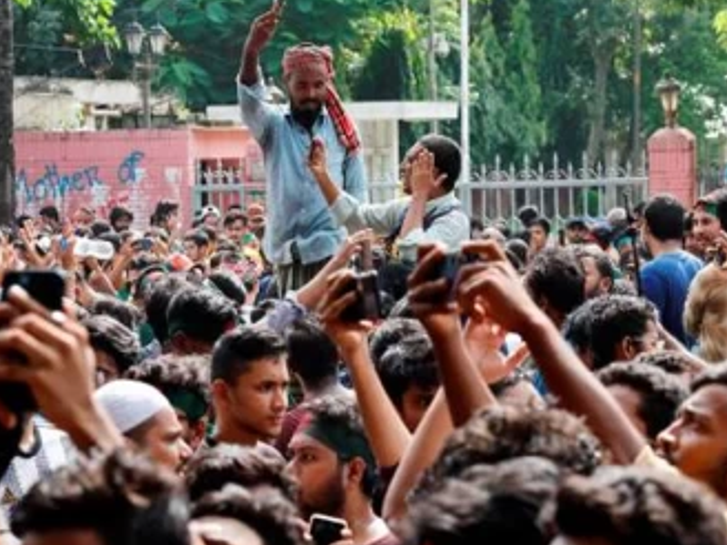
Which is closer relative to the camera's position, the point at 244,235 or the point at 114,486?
the point at 114,486

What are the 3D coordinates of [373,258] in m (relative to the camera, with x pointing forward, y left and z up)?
(10.74, -0.04, 0.06)

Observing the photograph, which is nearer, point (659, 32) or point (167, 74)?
point (167, 74)

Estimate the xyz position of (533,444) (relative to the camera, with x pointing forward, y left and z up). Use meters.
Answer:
(4.68, -0.31, -0.31)

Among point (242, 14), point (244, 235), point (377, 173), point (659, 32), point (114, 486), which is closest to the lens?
point (114, 486)

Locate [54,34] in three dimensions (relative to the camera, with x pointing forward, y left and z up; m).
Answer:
(38.14, 4.60, 3.55)

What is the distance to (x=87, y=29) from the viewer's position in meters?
31.3

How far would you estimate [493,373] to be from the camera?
6685mm

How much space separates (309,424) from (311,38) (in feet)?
106

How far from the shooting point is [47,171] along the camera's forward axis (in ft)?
101

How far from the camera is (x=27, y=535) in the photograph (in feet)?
13.8

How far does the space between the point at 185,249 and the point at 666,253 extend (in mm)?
8320

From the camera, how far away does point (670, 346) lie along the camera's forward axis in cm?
880

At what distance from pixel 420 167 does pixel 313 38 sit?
96.6 feet

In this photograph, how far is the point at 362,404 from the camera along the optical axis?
6.39 meters

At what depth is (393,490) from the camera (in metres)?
5.98

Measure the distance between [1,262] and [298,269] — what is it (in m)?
2.58

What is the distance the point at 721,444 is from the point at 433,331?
0.75m

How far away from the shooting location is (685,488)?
13.6 feet

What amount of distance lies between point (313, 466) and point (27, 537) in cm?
251

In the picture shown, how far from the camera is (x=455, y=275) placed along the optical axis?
5.47 metres

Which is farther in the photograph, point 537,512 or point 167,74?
point 167,74

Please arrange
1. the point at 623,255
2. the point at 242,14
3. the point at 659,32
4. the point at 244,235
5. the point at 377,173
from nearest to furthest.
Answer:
the point at 623,255 < the point at 244,235 < the point at 377,173 < the point at 242,14 < the point at 659,32
